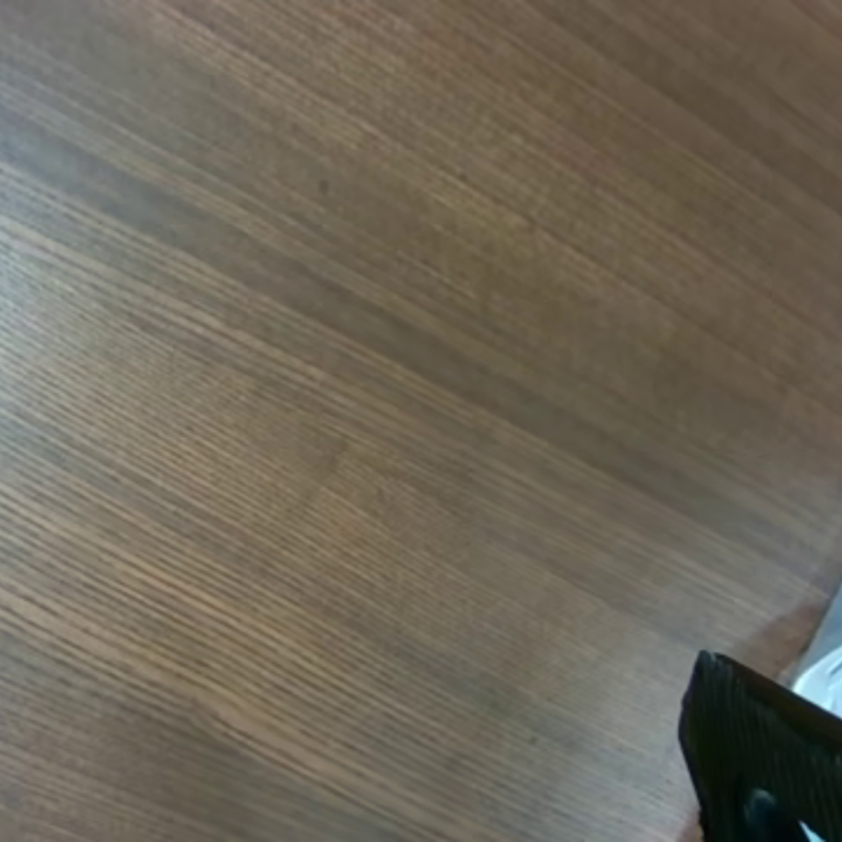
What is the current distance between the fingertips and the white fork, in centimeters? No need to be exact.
Around 29 cm.
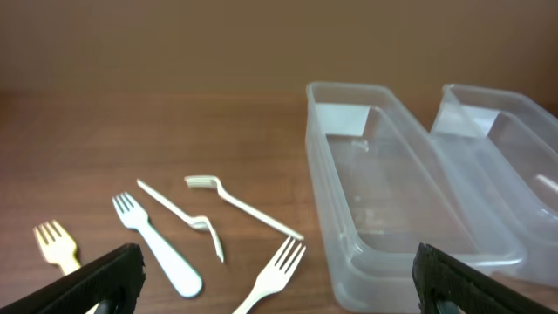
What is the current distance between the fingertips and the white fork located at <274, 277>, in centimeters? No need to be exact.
Around 20 cm.
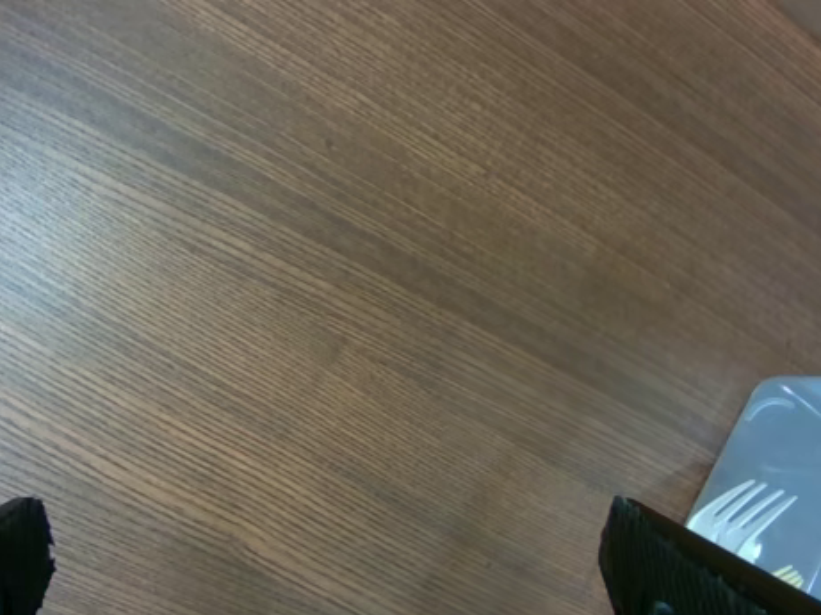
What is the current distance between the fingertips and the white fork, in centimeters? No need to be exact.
Around 29 cm.
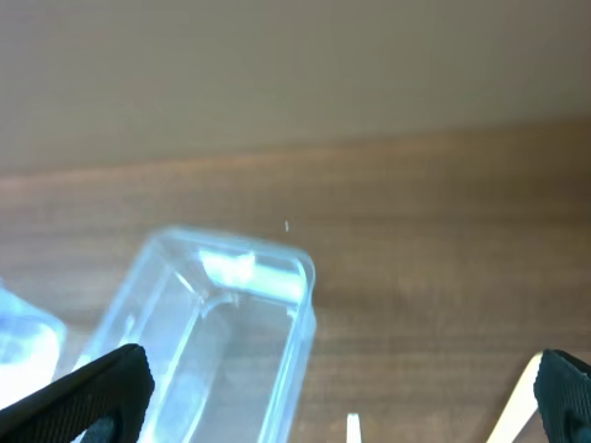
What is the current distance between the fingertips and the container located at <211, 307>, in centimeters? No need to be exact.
Around 30 cm.
